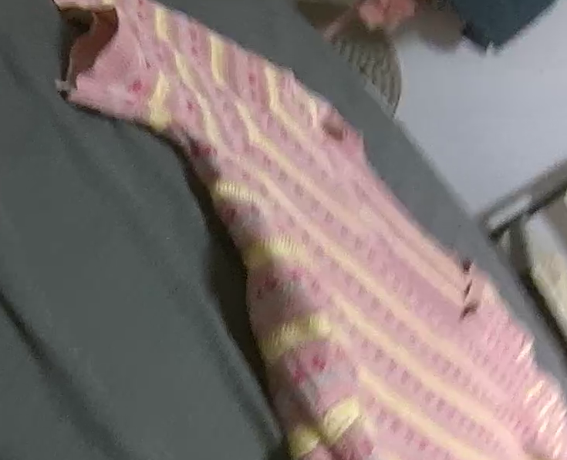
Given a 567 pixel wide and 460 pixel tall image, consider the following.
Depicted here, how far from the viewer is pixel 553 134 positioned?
6.540 feet

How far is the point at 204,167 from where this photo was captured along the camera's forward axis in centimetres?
34.1

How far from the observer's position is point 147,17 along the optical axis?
411 mm

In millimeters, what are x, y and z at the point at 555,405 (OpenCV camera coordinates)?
(353, 199, 639)

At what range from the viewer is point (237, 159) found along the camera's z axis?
374mm

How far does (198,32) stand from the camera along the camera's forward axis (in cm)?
45.3

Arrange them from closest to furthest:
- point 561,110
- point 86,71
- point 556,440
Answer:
1. point 86,71
2. point 556,440
3. point 561,110

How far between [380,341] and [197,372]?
0.175 metres

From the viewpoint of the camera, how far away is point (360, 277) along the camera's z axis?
41.2 cm

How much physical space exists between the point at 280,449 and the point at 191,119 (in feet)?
0.692

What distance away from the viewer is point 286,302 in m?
0.305

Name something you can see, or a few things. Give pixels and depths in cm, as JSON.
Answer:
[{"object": "pink knitted sweater", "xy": [362, 273], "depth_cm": 41.9}]

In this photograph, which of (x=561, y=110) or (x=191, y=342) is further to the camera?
(x=561, y=110)

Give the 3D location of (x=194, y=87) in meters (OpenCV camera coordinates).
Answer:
(-0.059, -0.102, 0.393)

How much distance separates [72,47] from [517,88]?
1962 millimetres

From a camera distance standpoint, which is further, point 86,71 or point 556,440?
point 556,440

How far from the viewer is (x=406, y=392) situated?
1.228 ft

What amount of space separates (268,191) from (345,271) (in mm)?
77
